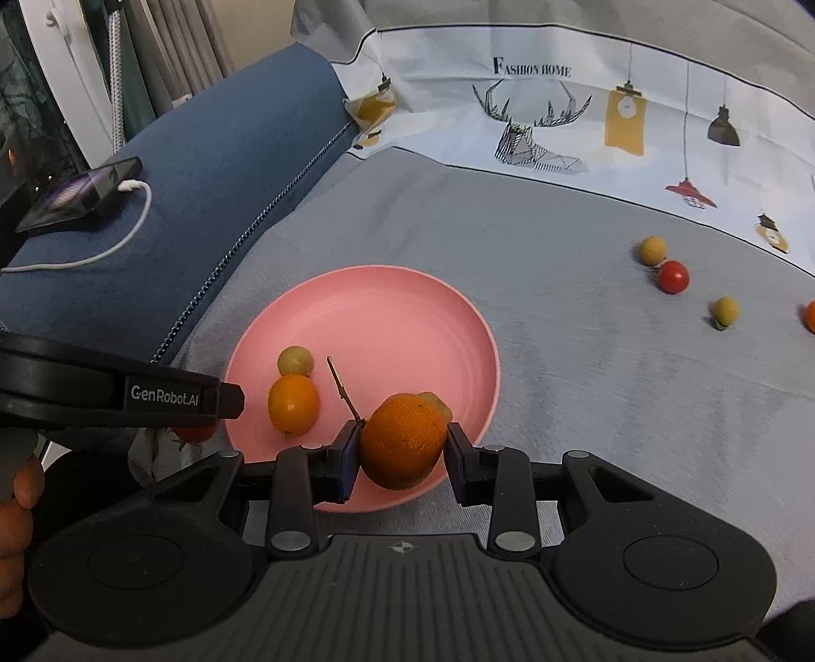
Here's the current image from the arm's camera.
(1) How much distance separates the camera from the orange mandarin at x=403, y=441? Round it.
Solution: 12 cm
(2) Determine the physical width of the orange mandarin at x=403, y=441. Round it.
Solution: 3 cm
